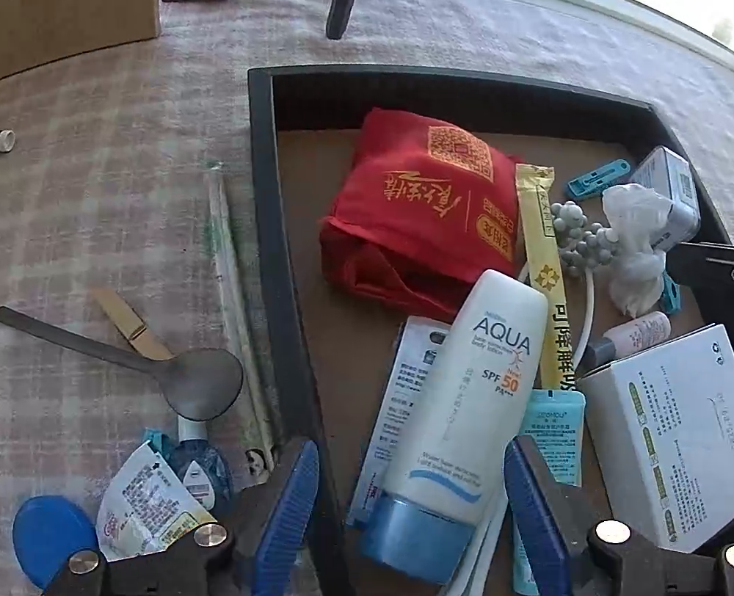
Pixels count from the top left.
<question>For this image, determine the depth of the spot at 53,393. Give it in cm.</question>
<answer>Its depth is about 18.8 centimeters.</answer>
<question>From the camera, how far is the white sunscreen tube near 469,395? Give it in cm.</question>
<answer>Approximately 17.9 centimeters.</answer>
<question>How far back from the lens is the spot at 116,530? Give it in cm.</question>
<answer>About 15.5 centimeters from the camera.</answer>
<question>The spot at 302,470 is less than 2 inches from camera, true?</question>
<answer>No.</answer>
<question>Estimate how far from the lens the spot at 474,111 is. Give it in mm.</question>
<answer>280 millimeters.</answer>
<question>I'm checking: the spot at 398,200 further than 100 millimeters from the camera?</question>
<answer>Yes.</answer>
